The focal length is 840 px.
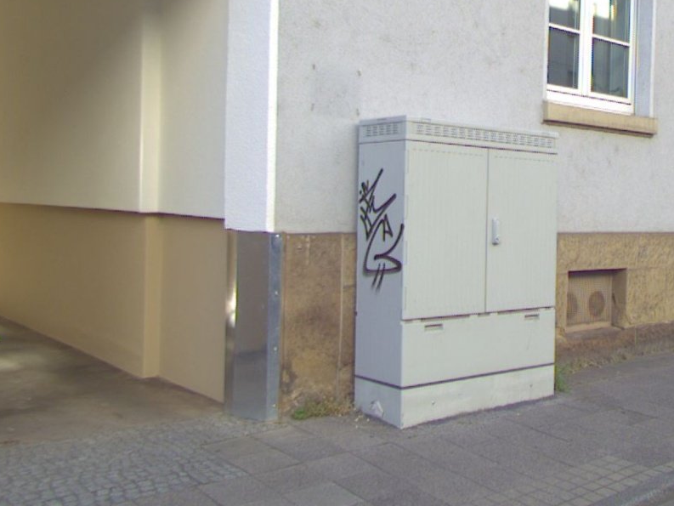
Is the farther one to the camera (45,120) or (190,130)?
(45,120)

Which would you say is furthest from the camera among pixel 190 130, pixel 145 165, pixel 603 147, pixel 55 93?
pixel 55 93

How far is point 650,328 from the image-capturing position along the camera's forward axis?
7.42 meters

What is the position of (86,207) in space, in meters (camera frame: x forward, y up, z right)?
(7.71, 0.38, -2.11)

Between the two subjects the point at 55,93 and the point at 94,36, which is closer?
the point at 94,36

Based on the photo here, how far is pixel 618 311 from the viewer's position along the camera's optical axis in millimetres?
7316

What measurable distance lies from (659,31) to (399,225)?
3.79 meters

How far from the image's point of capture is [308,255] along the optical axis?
17.5ft

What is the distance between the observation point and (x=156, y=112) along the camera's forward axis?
6.53m

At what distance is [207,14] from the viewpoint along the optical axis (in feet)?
19.2

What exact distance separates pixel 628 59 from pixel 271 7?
389 centimetres

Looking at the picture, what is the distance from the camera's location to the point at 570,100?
6593 mm

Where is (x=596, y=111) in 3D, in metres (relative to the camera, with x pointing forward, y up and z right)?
(6.79, 1.13, 2.17)

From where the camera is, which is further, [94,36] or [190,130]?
[94,36]

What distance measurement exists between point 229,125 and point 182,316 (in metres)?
1.63

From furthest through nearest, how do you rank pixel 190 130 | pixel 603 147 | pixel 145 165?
pixel 603 147 → pixel 145 165 → pixel 190 130

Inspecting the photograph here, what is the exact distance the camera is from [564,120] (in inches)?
262

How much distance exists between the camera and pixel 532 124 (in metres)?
5.71

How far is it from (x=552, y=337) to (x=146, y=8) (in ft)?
12.3

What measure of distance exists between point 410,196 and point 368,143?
1.78 feet

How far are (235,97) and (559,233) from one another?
111 inches

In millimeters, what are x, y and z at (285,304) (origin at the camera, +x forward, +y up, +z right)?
(5209, -300, -292)

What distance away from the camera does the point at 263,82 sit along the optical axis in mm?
5224
